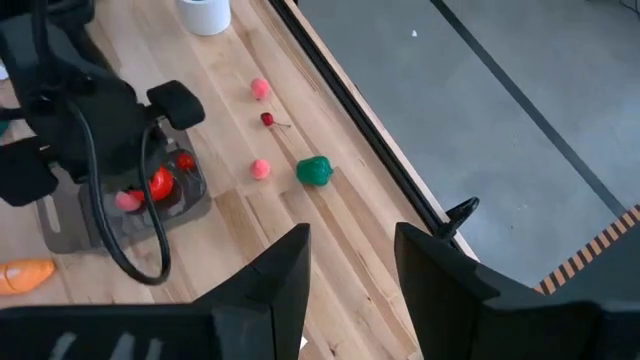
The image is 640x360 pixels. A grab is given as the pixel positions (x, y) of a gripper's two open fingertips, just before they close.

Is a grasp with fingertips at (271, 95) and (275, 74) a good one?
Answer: No

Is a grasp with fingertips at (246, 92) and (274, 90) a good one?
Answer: Yes

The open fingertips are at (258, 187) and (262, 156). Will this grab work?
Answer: Yes

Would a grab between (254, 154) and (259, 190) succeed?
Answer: Yes

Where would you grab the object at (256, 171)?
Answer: [[244, 174], [275, 169]]

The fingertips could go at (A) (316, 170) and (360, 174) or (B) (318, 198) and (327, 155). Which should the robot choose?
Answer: B

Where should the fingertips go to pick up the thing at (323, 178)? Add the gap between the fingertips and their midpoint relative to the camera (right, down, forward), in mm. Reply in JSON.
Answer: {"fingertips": [[303, 194], [325, 153]], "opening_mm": 82, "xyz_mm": [-20, -13, 532]}

